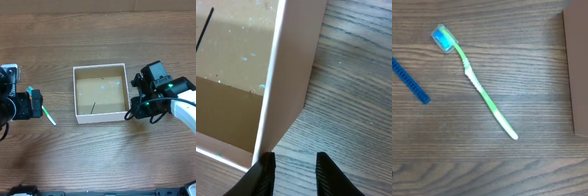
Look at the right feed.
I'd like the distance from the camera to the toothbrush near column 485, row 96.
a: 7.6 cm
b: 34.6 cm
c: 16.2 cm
b

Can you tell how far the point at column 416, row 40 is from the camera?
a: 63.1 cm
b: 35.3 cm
b

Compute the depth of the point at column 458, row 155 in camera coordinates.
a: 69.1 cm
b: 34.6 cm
b

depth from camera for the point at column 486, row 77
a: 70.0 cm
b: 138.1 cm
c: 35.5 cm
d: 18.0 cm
c

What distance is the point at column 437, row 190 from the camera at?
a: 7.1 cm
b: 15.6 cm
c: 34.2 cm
c

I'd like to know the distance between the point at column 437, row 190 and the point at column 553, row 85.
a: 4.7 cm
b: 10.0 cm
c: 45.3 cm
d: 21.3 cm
d

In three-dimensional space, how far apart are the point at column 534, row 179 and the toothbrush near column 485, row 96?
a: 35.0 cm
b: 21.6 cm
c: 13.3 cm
c

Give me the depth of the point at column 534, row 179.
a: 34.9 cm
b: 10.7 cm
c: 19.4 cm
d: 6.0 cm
a

